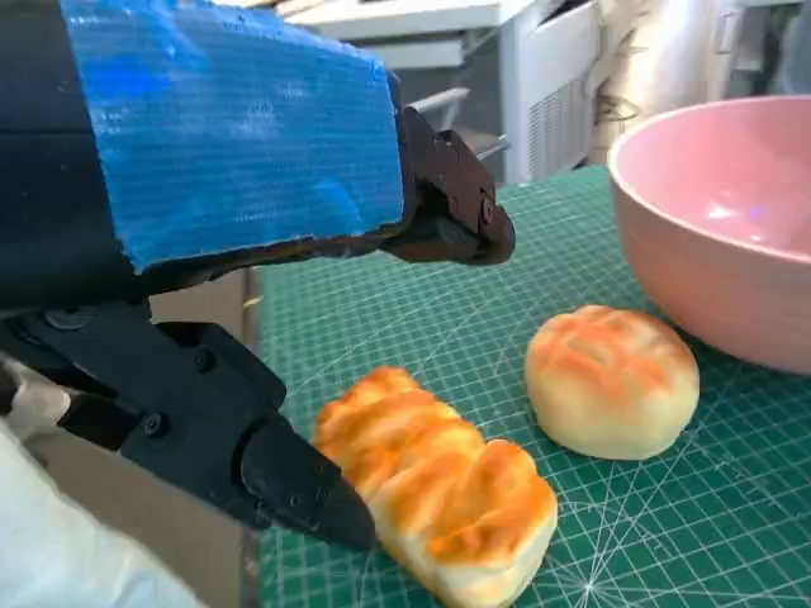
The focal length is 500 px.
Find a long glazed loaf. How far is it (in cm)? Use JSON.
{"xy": [437, 481], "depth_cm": 17.2}
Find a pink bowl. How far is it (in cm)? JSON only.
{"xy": [722, 215], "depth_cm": 31.8}
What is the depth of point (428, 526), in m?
0.166
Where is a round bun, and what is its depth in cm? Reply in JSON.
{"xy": [611, 381], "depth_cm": 21.1}
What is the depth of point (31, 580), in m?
0.437
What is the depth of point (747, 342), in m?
0.220
